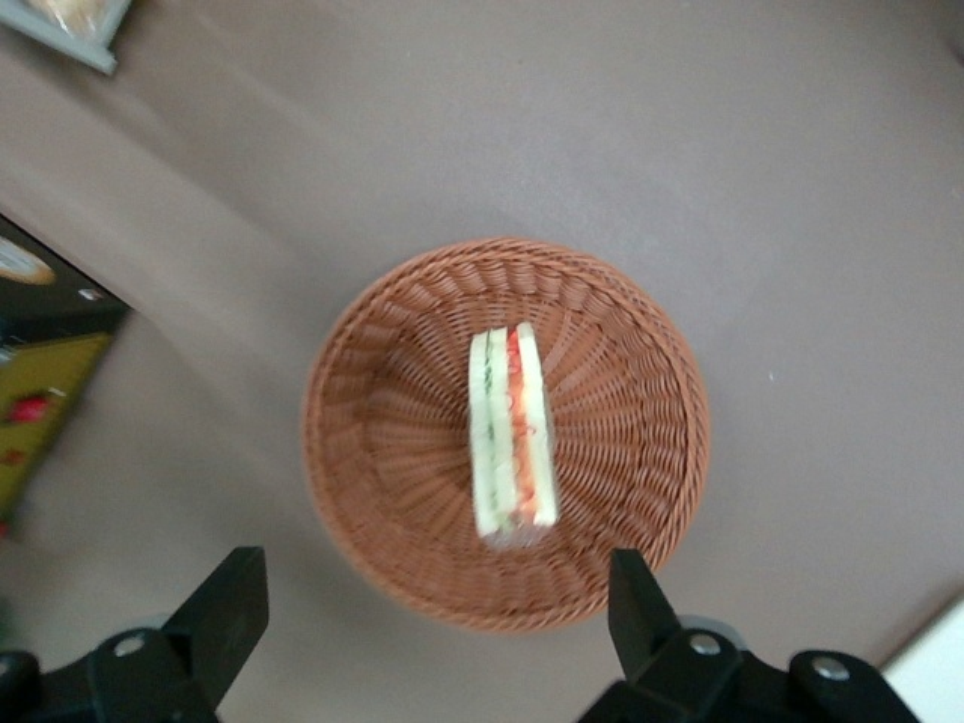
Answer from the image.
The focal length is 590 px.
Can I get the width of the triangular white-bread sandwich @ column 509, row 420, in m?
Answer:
about 0.053 metres
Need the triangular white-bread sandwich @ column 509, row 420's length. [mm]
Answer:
about 151 millimetres
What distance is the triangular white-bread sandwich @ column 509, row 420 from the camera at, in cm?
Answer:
about 38.1 centimetres
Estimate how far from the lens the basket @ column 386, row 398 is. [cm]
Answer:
about 46.2 centimetres
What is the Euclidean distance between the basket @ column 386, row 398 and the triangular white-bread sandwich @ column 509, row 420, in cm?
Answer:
about 12.5 centimetres
